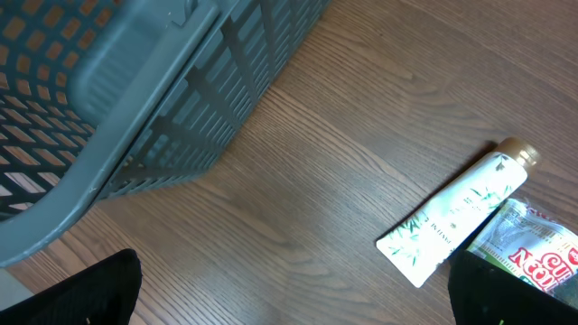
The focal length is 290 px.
Q: how far are the fingertips from the gold cap at pixel [515, 147]? In meters, please.
Answer:
about 0.373 metres
